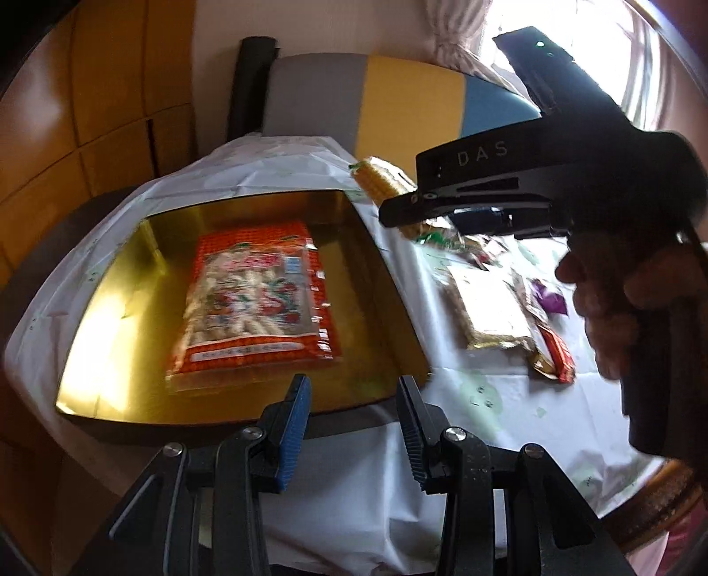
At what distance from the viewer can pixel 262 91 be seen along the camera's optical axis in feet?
2.60

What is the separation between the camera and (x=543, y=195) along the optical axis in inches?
3.51

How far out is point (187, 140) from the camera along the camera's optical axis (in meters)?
0.99

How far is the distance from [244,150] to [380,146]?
49.3cm

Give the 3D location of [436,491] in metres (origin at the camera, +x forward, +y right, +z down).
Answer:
(0.065, 0.026, 0.054)

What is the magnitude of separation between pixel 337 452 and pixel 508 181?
183mm

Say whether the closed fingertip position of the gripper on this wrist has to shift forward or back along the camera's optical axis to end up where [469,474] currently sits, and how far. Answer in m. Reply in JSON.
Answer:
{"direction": "back", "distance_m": 0.074}

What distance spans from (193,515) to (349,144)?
1054mm

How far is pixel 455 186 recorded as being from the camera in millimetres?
105

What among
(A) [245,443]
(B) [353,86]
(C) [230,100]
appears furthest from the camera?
(C) [230,100]

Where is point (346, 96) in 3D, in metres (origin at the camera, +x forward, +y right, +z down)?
(0.764, -0.018, -0.770)

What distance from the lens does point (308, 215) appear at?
33.3 cm

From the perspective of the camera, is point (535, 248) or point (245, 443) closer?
point (245, 443)

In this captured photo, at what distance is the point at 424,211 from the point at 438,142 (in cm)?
92.8

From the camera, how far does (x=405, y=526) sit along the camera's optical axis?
133 mm

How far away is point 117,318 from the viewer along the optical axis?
8.17 inches

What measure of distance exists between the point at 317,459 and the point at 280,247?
211mm

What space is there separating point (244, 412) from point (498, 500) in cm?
19.9

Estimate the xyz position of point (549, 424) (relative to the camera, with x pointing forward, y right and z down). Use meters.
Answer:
(0.183, 0.181, 0.105)

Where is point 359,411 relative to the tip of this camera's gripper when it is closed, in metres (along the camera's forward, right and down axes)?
(0.011, 0.005, 0.021)

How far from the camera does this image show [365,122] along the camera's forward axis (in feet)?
2.68

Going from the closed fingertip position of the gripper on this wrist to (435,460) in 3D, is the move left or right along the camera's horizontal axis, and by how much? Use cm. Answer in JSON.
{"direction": "right", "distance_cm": 2.5}

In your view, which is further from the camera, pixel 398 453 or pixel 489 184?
pixel 398 453

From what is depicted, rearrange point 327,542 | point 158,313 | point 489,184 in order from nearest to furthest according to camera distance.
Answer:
point 489,184 → point 327,542 → point 158,313

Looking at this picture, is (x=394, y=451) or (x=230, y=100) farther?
(x=230, y=100)

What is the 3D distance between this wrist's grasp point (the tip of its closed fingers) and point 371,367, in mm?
83

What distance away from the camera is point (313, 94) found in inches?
30.08
